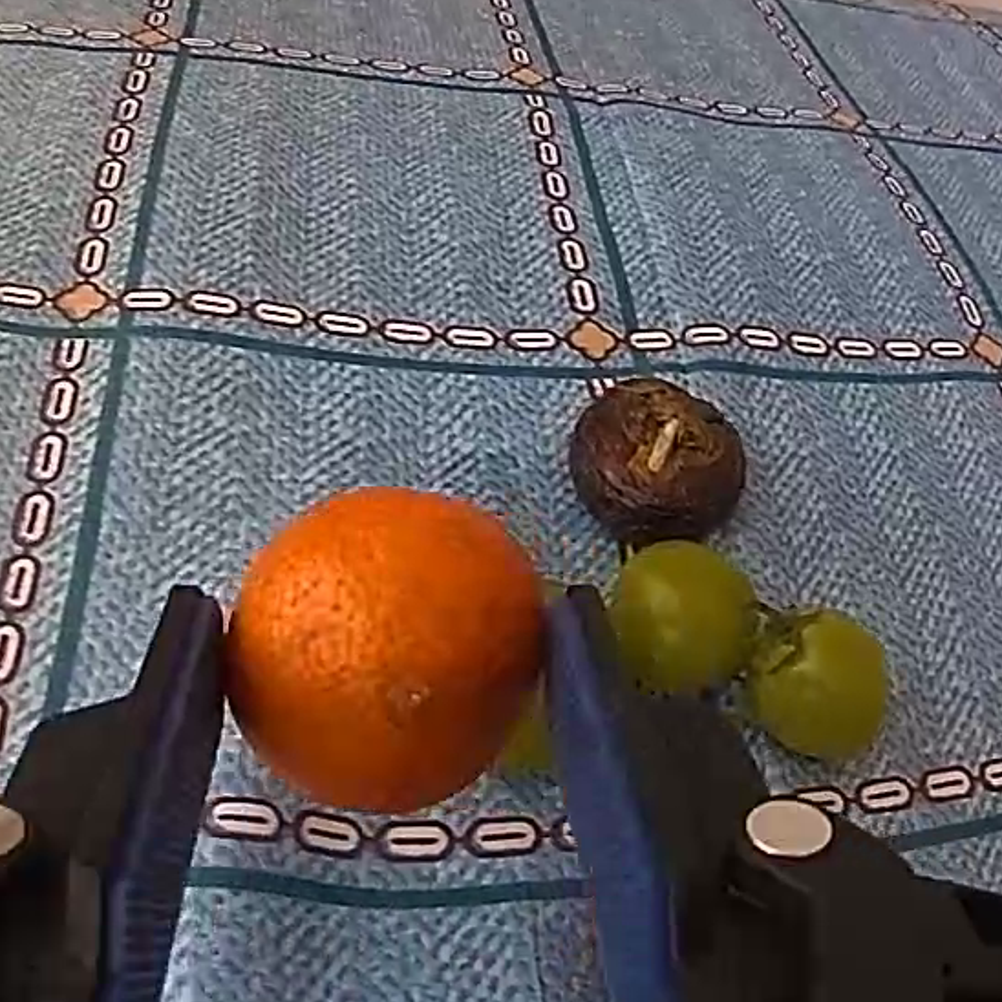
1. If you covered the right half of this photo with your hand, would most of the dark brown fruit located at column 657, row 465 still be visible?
no
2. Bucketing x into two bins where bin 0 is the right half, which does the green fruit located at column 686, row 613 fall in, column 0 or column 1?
column 0
